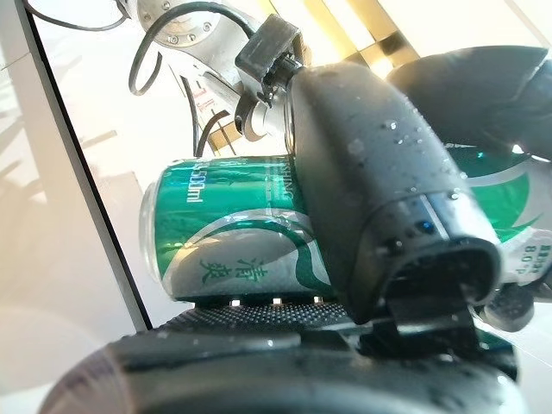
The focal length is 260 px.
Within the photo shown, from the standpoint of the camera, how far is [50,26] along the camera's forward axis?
0.31 meters

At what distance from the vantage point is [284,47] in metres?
0.14

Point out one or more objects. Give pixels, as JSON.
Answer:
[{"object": "can", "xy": [233, 234]}]

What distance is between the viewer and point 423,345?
0.169 ft

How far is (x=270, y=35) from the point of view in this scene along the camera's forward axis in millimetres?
145

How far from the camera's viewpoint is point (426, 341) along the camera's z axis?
5.1cm

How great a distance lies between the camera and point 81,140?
0.30 m

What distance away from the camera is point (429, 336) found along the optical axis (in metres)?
0.05

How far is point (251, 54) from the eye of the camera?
0.478 ft
